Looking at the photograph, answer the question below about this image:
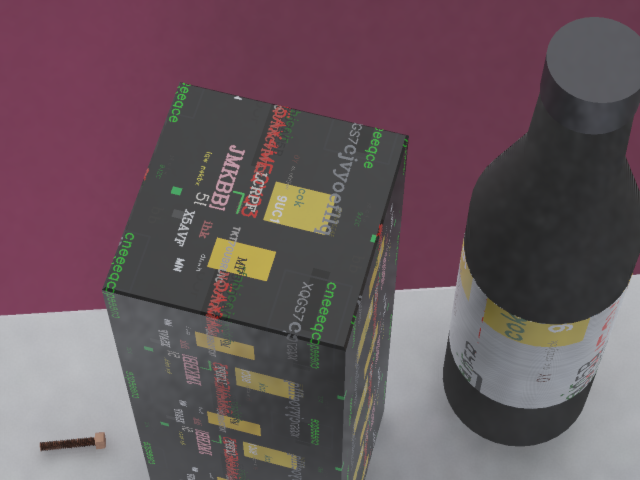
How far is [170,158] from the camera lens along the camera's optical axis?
49.1cm

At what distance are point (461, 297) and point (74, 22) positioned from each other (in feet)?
4.096

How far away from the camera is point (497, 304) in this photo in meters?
0.578

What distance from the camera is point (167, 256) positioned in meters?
0.476

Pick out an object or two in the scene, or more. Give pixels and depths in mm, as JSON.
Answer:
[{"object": "bottle", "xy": [549, 246], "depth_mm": 541}]

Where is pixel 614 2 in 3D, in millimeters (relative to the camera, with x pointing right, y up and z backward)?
(316, 255, -1804)

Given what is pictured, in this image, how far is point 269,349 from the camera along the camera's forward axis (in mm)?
476

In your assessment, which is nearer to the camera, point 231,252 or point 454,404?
point 231,252

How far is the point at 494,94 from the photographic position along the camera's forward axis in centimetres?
174.8

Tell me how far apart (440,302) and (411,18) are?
1.119 meters

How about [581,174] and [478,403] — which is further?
[478,403]

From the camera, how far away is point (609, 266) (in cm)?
55.1

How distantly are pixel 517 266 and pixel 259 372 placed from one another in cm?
10.6

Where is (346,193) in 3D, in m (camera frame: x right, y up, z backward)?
(0.008, 0.013, -0.486)

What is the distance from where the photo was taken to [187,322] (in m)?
0.475

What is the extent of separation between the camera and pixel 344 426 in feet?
1.695

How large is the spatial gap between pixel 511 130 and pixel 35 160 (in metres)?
0.487

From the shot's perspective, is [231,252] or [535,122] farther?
[535,122]
